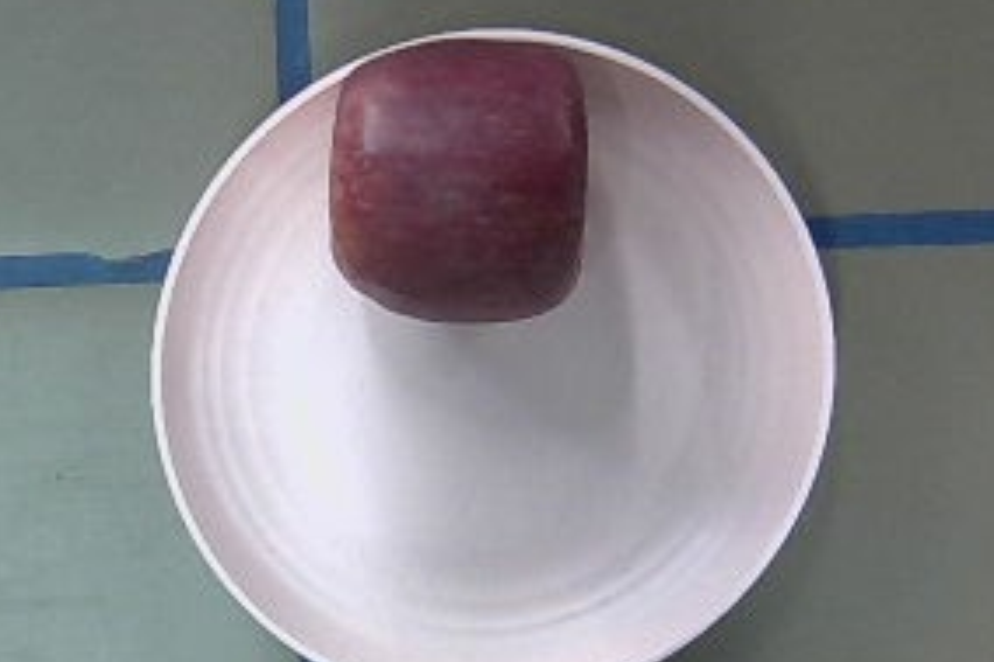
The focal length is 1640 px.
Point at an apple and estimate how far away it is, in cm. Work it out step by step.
Position in the image: (456, 141)
Opposite edges: (458, 40), (458, 320)
Span in pixels = 320 − 40 = 280 px
Physical span ≈ 7.1 cm
Depth = focal length × physical span ÷ span in pixels = 1640 × 7.1 ÷ 280 = 41.6 cm
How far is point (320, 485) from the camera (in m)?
0.504
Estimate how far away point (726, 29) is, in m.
0.476
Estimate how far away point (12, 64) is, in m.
0.486
